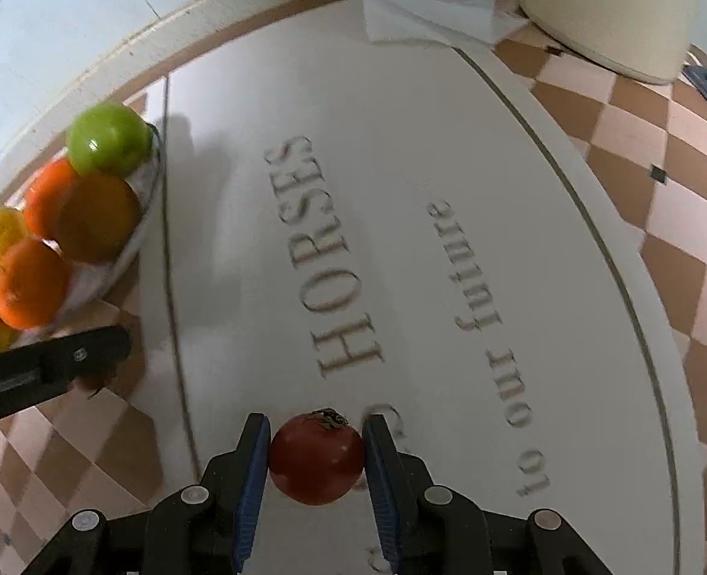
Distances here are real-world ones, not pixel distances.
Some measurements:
direct distance point 158,427–point 65,164 = 0.194 m
farther from camera (point 302,505 vs the white mat near 407,211) = the white mat near 407,211
